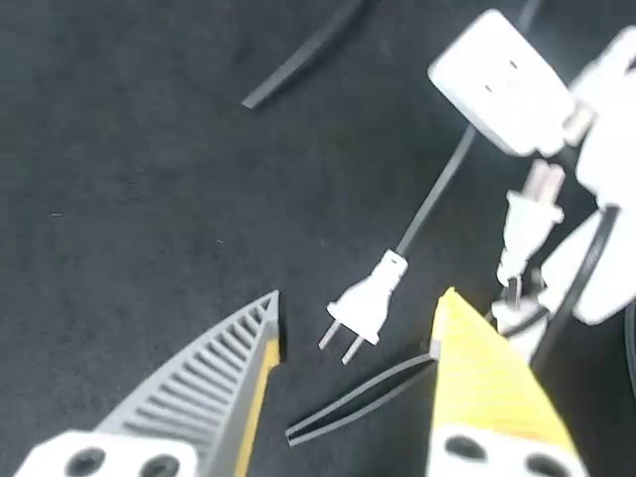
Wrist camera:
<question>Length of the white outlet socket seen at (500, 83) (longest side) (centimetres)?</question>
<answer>Around 5.7 cm.</answer>
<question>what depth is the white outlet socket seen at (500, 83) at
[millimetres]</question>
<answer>Around 167 mm.</answer>
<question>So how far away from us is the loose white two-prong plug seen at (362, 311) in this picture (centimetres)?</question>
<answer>Around 19.3 cm.</answer>
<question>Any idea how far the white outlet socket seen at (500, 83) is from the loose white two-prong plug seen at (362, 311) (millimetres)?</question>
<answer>Around 104 mm.</answer>
